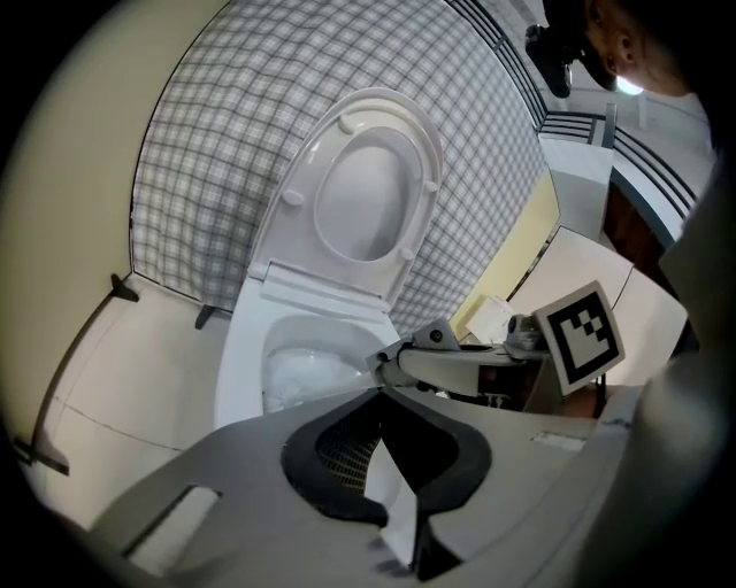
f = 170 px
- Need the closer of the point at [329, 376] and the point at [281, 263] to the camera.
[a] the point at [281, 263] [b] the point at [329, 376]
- [a]
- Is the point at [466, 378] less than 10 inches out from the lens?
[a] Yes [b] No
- [a]
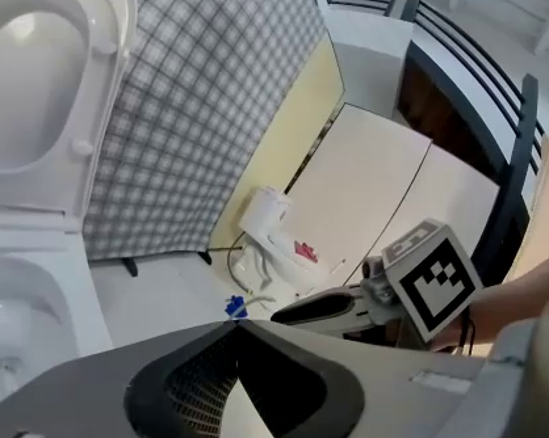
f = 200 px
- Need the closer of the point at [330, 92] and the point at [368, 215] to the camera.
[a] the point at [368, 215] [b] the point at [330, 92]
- [b]
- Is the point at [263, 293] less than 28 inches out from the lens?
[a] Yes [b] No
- [b]
